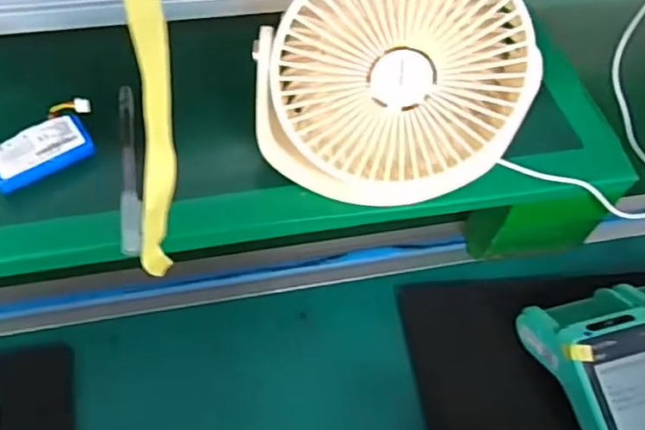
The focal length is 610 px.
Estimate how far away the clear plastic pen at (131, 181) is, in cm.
42.7
